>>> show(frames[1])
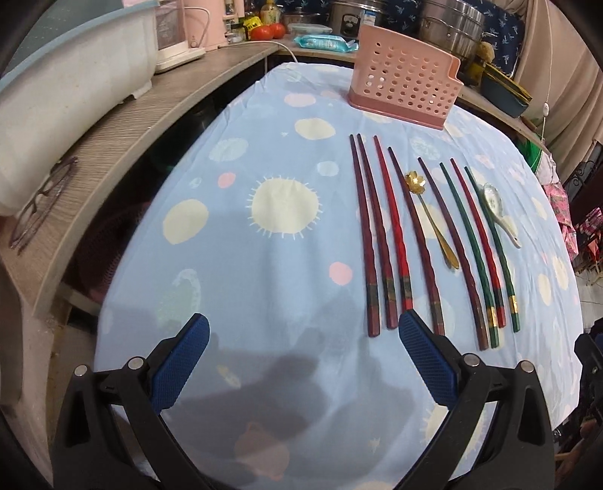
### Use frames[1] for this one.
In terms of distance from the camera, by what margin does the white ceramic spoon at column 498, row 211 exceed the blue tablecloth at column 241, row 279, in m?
0.064 metres

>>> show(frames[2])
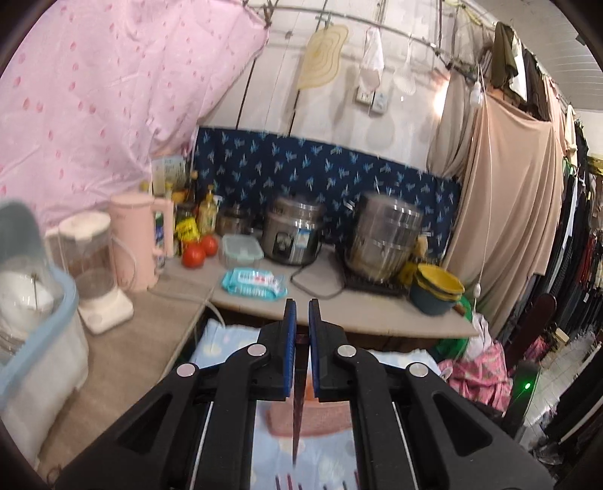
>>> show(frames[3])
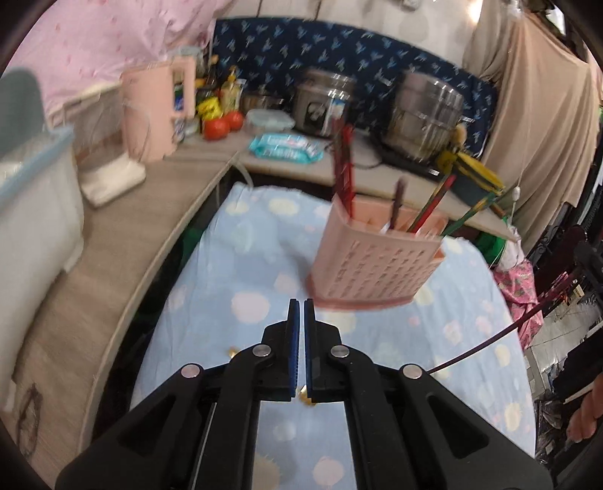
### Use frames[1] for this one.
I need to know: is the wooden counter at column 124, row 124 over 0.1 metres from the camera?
yes

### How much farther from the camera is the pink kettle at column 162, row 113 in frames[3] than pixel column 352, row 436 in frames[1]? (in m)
0.283 metres

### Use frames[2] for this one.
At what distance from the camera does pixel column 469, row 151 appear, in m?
0.947 metres

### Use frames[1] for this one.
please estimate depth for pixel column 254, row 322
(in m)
0.149 metres

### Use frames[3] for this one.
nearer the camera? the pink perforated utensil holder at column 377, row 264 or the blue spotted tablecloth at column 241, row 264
the pink perforated utensil holder

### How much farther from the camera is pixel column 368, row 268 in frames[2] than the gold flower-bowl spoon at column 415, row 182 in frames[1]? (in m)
0.632 metres

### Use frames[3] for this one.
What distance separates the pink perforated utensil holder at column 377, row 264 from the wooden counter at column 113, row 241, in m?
0.371 metres

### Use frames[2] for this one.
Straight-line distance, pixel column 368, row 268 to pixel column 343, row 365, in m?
0.820 metres

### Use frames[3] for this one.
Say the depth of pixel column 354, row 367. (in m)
0.067 metres

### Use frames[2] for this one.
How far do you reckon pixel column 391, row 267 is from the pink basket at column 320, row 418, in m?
0.657 metres

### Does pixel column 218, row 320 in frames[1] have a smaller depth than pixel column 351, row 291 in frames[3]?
yes

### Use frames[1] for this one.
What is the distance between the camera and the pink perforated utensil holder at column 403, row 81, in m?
0.263 metres

